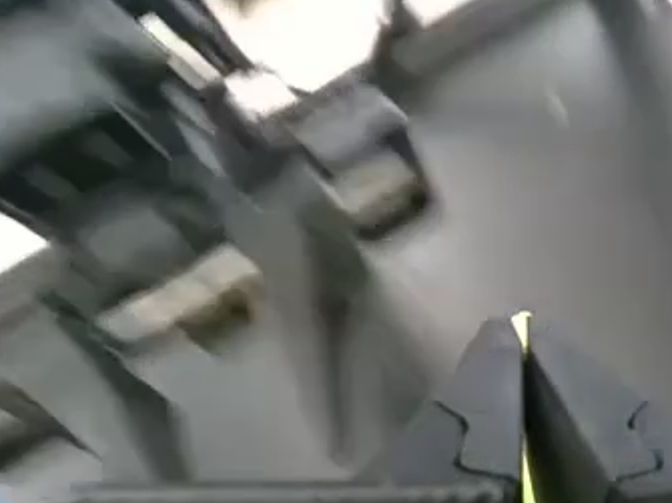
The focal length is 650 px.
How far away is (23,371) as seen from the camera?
0.203 meters

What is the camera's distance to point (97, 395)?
0.672 feet

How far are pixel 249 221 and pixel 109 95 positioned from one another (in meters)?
0.051

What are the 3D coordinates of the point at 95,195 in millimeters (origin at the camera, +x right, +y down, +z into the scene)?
(-72, -17, 215)

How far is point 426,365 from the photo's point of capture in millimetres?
350

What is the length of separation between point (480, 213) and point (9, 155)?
0.278 meters

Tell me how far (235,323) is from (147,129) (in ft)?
0.246

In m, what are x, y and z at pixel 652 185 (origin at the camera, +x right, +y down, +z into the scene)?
(0.181, -0.038, 0.346)

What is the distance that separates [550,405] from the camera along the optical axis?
7.8 cm

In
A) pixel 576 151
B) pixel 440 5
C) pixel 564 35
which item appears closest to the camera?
pixel 576 151

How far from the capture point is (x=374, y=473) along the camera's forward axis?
2.41 inches

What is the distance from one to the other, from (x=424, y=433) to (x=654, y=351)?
0.859ft

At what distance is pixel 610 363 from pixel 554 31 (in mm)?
305

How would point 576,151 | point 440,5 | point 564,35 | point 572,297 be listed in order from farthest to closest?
point 440,5 → point 564,35 → point 576,151 → point 572,297

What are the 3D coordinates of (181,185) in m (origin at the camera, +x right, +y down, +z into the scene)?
(-0.048, -0.021, 0.223)

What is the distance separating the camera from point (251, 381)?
41.0 centimetres

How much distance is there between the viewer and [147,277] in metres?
0.225

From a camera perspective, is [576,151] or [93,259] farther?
[576,151]

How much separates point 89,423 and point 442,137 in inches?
13.32

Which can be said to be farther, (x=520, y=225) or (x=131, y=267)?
(x=520, y=225)

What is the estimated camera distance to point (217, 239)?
214mm

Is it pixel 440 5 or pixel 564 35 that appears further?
pixel 440 5

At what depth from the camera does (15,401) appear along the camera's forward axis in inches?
8.27
